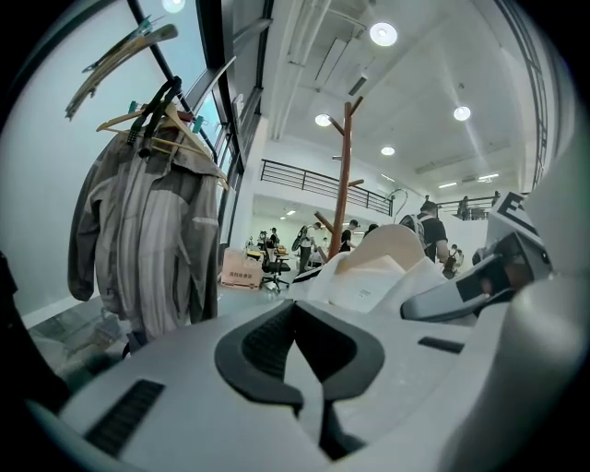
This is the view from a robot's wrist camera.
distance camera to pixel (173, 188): 1.2 feet
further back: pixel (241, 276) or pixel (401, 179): pixel (401, 179)
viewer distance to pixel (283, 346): 0.3 feet
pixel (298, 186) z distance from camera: 15.1 feet
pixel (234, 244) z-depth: 10.7 feet
